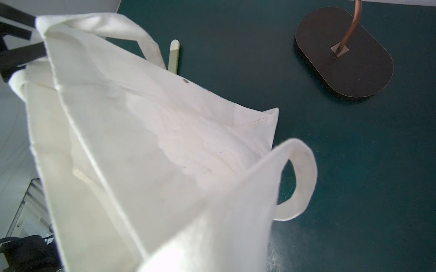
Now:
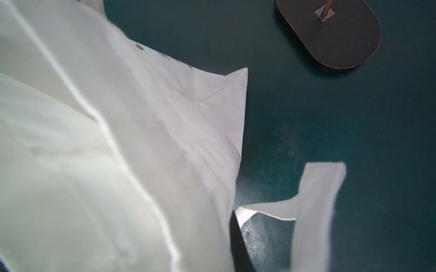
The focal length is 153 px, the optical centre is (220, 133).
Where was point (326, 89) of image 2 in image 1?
[343, 114]
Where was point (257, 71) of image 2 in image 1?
[279, 97]
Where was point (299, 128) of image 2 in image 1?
[317, 149]
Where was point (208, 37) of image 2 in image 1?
[235, 67]
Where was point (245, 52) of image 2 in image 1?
[267, 80]
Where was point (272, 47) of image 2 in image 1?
[291, 77]
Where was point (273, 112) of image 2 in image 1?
[292, 134]
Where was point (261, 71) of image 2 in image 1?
[282, 96]
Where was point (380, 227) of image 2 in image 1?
[401, 250]
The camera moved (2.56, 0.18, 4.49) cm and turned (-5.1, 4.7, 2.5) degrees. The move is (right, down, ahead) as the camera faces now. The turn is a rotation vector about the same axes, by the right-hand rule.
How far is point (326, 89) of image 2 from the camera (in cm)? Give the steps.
In image 1: (343, 114)
Lens distortion: small
With the camera's turn undone = (343, 114) rotated by (5.1, -4.7, -2.5) degrees = (324, 97)
Shift in y = 97 − 89 = 8 px, too small to triangulate
Estimated depth ≈ 28.6 cm
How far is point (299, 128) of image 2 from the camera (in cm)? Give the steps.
In image 1: (317, 149)
Lens distortion: small
With the camera's turn undone = (317, 149) rotated by (5.1, -4.7, -2.5) degrees = (300, 131)
Shift in y = 131 − 128 = 3 px, too small to triangulate
Estimated depth ≈ 28.9 cm
